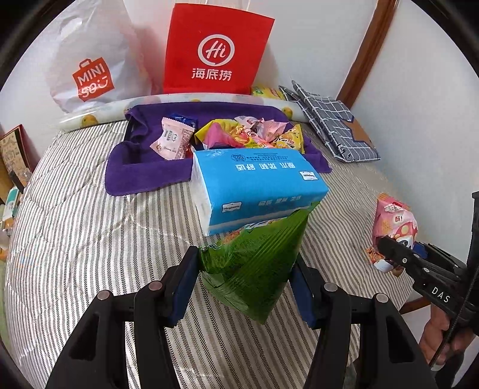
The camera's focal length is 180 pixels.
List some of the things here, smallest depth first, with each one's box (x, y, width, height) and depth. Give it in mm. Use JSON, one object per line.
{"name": "blue tissue pack", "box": [190, 148, 138, 88], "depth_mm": 174}
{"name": "purple towel", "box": [105, 102, 226, 94], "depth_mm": 191}
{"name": "dark blue snack package", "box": [168, 114, 30, 18], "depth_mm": 257}
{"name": "yellow snack package", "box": [195, 119, 43, 24], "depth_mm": 258}
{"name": "yellow snack package", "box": [272, 124, 32, 30], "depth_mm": 301}
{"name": "yellow snack package", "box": [251, 86, 35, 14], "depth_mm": 452}
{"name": "dark checkered cloth pouch", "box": [279, 81, 101, 81], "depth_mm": 482}

